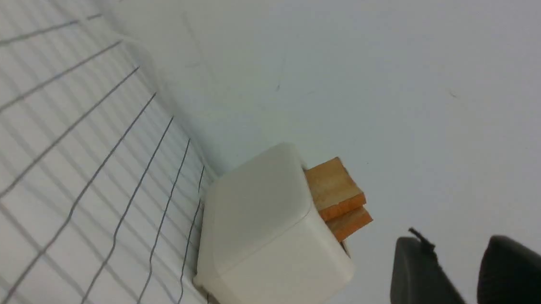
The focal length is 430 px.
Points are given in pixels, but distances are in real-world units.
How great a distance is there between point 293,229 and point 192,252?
145mm

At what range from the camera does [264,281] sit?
1.599 ft

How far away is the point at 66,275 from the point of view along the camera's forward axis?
12.90 inches

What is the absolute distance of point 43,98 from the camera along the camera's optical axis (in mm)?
422

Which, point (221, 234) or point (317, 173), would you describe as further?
point (317, 173)

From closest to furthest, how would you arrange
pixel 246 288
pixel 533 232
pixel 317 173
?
pixel 246 288 → pixel 317 173 → pixel 533 232

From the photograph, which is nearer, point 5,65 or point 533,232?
point 5,65

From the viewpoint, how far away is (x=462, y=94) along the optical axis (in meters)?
0.815

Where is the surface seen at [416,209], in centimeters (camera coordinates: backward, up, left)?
(-89.7, -12.2, -30.6)

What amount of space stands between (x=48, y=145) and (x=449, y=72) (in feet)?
2.245

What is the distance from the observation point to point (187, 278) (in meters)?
0.492

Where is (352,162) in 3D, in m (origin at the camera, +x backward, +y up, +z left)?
(-0.856, -0.020, -0.164)

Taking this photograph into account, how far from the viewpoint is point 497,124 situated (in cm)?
83.9

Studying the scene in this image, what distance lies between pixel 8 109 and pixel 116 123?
172mm

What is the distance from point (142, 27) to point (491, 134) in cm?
68.8

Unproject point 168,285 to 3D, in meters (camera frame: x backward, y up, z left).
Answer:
(-0.447, -0.136, 0.104)

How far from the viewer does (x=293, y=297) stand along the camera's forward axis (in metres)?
0.497

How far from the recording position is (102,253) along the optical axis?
37.9cm

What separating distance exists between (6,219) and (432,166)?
0.757 meters

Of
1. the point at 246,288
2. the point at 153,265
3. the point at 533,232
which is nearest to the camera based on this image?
the point at 153,265

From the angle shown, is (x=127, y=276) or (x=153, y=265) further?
(x=153, y=265)

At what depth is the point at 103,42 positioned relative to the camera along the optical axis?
64.4cm

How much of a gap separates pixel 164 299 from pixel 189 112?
442 mm
